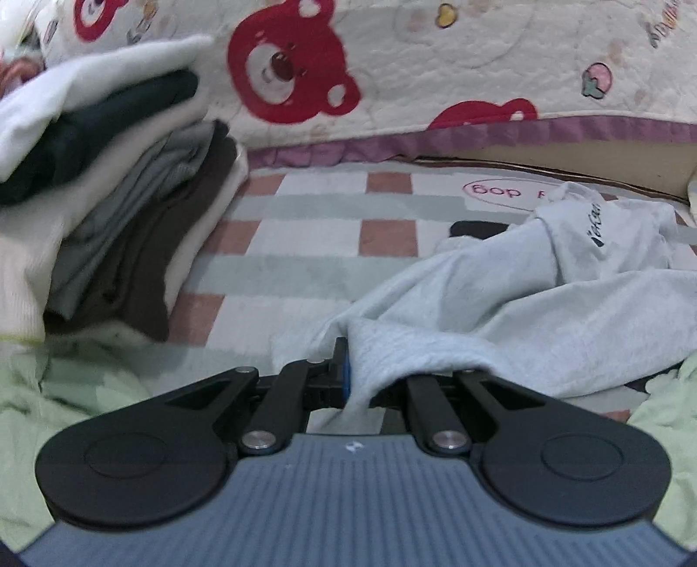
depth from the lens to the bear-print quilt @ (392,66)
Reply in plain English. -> Somewhere near 0.435 m.
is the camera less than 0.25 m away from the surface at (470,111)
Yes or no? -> No.
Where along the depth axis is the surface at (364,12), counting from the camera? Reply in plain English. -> 0.377 m from the camera.
